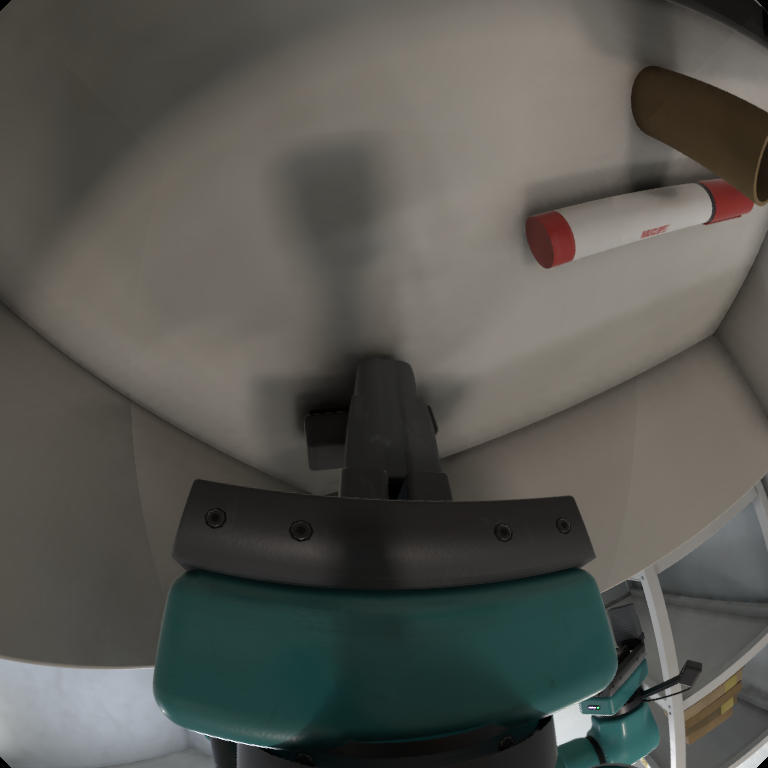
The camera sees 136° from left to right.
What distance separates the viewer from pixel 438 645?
0.04 meters

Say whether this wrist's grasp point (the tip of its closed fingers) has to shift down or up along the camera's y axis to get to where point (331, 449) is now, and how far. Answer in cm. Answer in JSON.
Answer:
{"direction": "down", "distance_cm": 2.4}

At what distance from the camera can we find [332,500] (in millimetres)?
64

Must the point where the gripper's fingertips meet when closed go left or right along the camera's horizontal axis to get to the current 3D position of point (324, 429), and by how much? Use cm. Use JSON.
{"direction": "left", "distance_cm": 2.4}

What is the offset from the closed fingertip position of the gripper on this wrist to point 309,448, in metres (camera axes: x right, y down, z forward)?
(-0.030, 0.023, 0.004)

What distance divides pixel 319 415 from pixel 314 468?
0.03 meters

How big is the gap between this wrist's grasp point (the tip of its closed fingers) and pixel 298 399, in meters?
0.04

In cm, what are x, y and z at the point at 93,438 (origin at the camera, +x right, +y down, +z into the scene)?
(-10.8, 2.0, 8.5)

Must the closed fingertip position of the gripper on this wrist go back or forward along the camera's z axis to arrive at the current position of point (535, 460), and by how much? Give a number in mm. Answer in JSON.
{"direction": "forward", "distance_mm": 81}

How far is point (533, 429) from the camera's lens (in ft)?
0.74

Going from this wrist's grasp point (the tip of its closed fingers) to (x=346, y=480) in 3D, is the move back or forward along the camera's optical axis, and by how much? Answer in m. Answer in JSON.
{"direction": "back", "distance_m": 0.057}

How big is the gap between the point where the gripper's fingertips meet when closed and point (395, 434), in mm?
42

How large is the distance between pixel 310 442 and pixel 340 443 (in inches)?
0.51

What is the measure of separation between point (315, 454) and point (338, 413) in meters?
0.02

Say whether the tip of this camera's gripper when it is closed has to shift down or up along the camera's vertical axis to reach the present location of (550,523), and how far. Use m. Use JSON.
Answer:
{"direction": "down", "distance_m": 0.029}

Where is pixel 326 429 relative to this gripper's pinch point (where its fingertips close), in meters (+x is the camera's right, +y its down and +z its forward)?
(-0.023, 0.015, 0.007)

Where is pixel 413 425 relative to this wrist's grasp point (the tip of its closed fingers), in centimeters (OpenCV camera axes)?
(1.1, 0.7, -3.8)

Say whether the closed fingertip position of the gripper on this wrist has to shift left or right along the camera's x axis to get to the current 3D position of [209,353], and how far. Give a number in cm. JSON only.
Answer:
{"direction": "left", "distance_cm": 6.1}

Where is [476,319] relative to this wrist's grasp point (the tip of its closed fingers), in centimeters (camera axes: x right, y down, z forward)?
(3.8, -3.0, -1.1)

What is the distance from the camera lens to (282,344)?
10.9cm
